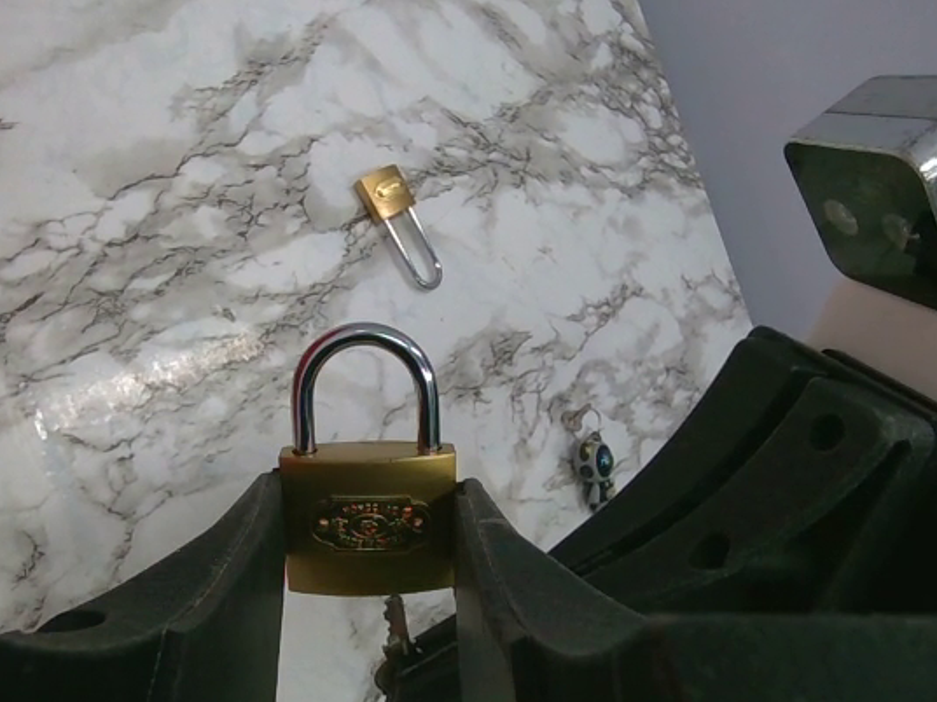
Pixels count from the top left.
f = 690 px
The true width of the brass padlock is 4 centimeters.
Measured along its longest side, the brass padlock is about 6 centimeters.
